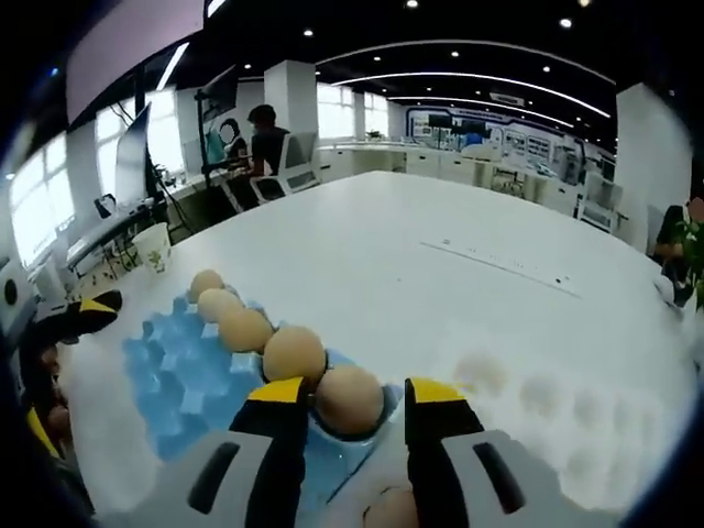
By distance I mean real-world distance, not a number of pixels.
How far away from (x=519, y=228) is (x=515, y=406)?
0.46 meters

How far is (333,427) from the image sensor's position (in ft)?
0.35

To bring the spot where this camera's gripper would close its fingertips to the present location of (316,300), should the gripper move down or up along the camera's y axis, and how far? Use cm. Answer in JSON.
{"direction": "up", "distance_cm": 2.4}

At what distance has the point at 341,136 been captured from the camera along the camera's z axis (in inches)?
210.04

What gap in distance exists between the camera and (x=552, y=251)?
1.112 ft

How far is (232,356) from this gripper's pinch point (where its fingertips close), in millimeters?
98

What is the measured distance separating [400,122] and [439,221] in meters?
6.91

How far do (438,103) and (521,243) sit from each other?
714.5cm

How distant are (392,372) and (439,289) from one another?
0.418 ft

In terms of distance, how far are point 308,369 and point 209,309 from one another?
108mm

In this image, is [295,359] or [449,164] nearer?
[295,359]

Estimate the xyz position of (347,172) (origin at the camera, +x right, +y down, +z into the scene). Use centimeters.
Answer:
(-11.9, -138.2, 297.5)

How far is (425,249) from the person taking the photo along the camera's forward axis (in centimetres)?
34.5

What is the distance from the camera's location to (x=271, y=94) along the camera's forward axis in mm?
3109

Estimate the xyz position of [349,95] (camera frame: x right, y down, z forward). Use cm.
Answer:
(-17.5, -481.1, 493.2)

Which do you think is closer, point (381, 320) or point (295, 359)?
point (295, 359)

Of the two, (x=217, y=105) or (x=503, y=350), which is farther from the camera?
(x=217, y=105)

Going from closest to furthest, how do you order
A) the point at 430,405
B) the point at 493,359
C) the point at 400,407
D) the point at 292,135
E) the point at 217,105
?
the point at 430,405 < the point at 400,407 < the point at 493,359 < the point at 217,105 < the point at 292,135

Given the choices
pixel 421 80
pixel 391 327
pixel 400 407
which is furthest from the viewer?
pixel 421 80

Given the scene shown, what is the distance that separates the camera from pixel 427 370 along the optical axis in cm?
17.4

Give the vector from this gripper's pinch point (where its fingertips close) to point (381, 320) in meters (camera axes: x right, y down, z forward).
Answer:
(0.014, -0.008, 0.098)

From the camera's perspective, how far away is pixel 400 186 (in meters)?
0.71

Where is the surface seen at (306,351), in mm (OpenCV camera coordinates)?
(-29, 46, 130)

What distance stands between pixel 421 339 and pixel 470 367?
0.175 feet

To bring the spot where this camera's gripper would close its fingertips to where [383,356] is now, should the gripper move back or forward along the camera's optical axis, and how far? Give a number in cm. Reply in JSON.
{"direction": "forward", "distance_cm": 6.1}

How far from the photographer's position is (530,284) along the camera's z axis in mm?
259

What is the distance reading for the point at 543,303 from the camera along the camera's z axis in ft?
0.74
